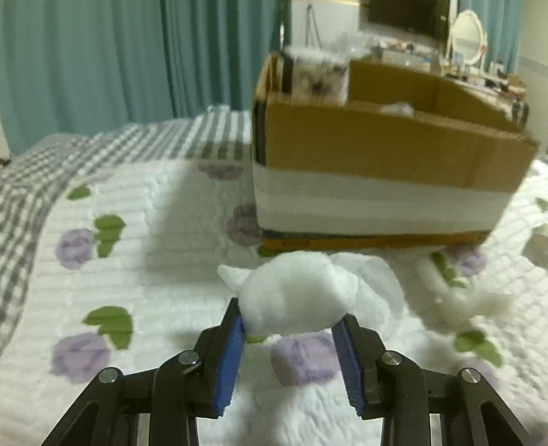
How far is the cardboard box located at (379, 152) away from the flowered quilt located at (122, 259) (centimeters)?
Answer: 19.4 cm
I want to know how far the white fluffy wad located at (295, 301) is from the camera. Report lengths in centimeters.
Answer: 10.0 cm
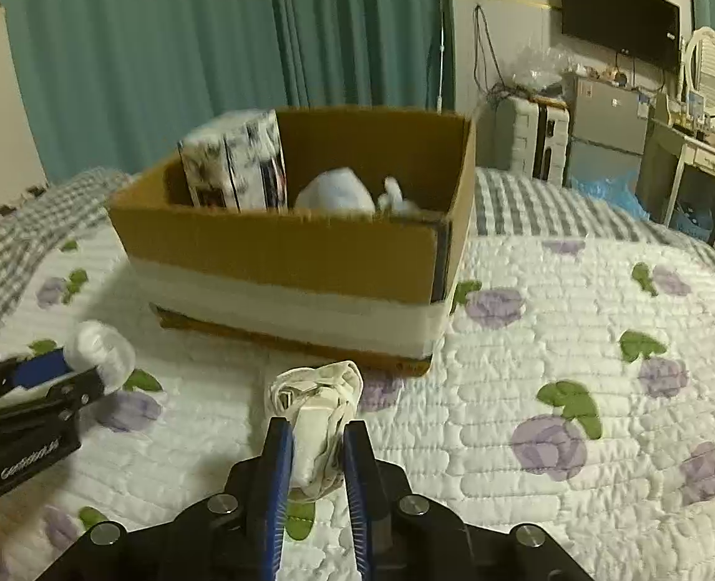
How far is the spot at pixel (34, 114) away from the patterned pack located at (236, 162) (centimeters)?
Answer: 75.3 cm
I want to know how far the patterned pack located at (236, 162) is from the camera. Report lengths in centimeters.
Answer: 25.3 cm
